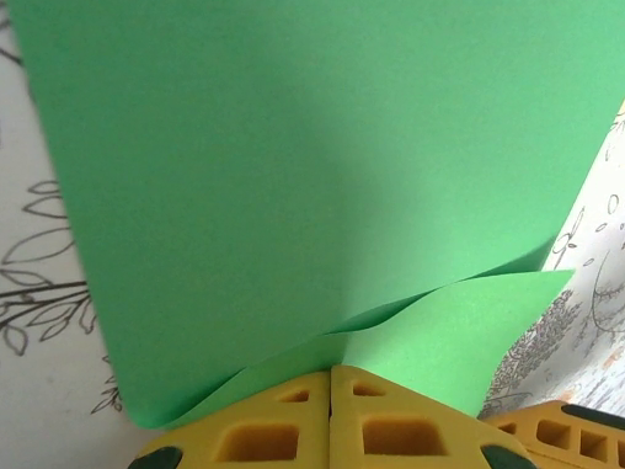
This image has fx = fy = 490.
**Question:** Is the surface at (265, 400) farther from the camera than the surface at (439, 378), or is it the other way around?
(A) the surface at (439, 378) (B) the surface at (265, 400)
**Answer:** A

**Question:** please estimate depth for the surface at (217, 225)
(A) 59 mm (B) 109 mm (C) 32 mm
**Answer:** A

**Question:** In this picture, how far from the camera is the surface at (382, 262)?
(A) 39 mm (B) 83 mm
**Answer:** B

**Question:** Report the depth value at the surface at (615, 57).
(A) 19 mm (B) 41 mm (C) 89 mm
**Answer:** C

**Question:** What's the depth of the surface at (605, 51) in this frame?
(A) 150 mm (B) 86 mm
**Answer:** B

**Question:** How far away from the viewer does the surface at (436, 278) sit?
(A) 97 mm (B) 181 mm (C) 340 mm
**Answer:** A

